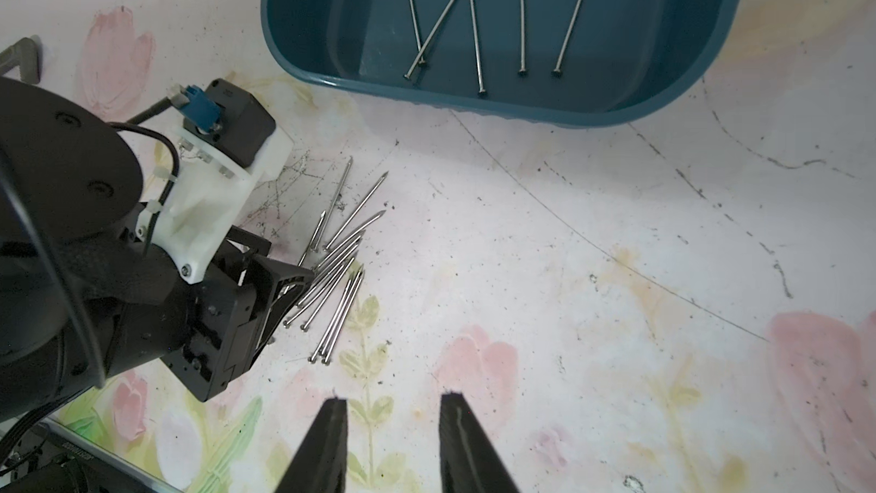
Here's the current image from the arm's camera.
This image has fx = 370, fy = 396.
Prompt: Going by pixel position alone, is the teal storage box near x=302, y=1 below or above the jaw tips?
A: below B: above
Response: B: above

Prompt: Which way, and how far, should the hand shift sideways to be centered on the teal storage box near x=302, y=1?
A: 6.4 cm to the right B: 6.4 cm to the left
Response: B: 6.4 cm to the left

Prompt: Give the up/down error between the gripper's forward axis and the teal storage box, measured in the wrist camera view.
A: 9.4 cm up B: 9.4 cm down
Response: A: 9.4 cm up

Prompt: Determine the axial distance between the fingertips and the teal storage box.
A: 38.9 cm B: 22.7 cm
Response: B: 22.7 cm

